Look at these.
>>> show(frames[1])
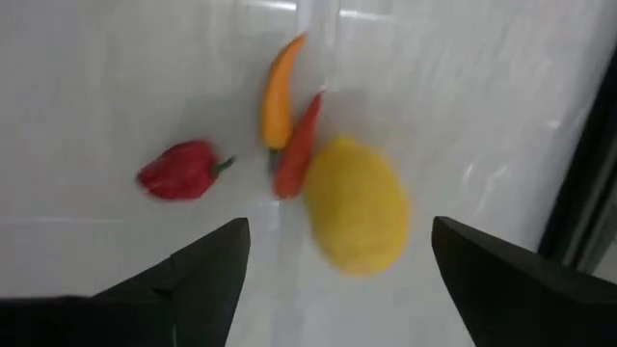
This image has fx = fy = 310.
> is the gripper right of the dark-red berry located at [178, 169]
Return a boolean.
true
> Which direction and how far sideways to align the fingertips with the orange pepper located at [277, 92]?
2.6cm left
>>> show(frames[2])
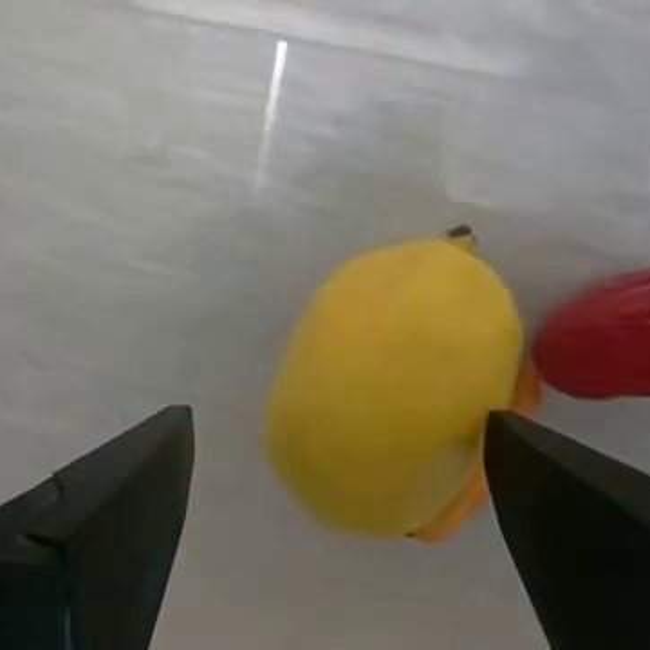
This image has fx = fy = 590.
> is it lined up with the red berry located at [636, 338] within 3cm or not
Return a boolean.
false
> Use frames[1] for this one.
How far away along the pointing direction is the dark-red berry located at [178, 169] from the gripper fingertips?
about 4.6cm
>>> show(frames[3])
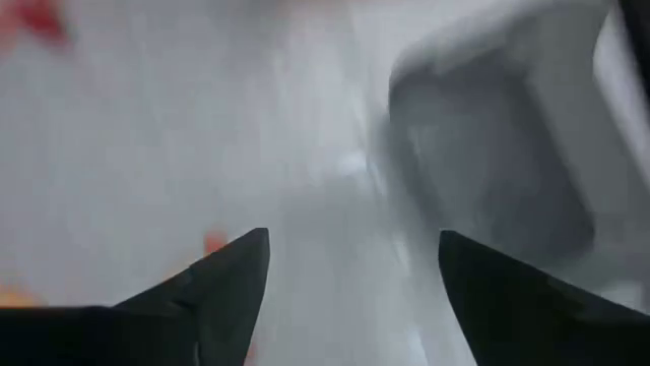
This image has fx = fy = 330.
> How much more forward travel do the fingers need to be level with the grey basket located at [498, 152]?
about 16.5cm
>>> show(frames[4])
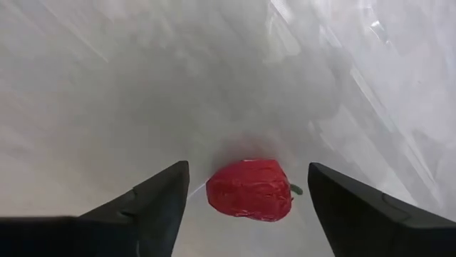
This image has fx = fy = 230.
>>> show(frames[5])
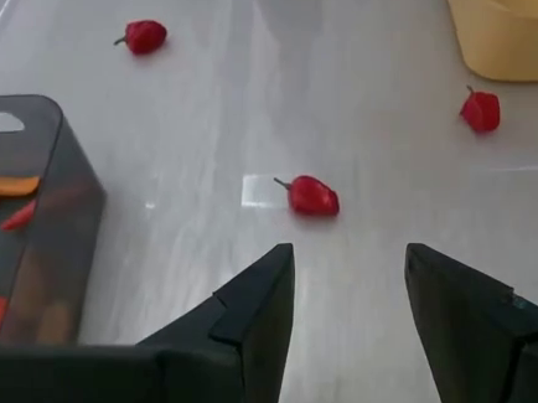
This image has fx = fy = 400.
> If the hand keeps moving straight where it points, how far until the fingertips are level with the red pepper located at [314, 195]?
about 17.1cm
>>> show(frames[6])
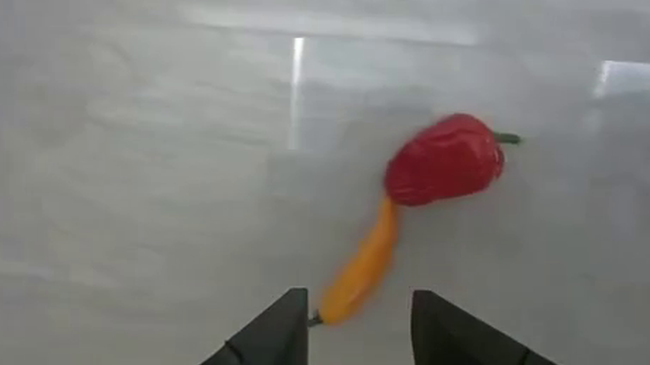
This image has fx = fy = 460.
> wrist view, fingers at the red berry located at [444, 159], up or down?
up
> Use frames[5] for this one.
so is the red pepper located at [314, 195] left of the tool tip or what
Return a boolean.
true
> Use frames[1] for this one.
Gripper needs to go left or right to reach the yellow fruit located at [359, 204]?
right
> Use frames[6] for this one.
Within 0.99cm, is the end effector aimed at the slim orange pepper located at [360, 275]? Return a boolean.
false
